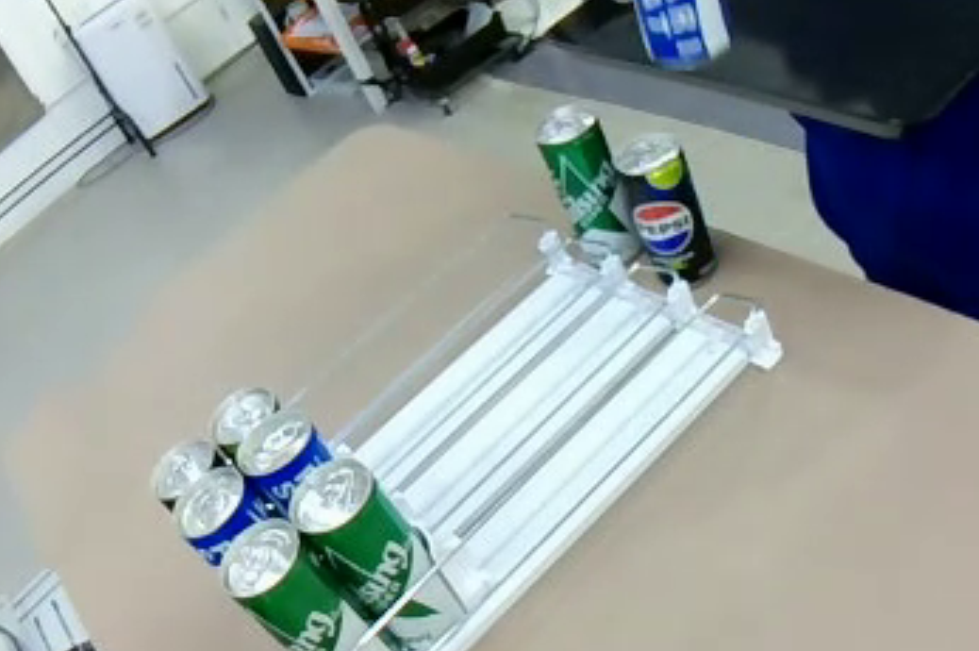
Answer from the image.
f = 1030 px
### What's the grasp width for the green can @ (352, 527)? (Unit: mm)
roughly 50 mm

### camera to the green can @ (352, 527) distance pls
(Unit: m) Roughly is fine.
Roughly 0.54 m.

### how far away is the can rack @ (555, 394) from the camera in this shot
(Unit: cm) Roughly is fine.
The camera is 75 cm from the can rack @ (555, 394).

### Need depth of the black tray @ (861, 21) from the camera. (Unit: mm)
About 744 mm.

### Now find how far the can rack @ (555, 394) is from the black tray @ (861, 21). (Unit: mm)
376 mm

